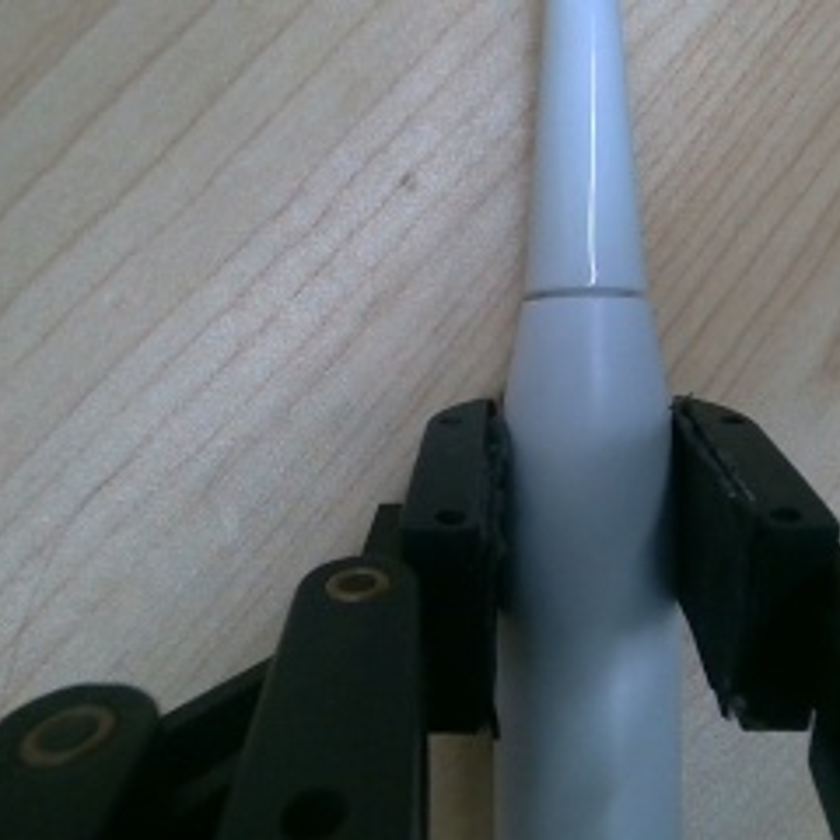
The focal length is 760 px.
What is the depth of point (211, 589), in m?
0.109
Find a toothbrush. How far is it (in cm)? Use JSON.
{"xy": [586, 211], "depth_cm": 8.7}
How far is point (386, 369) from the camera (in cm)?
11.0
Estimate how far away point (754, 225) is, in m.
0.113
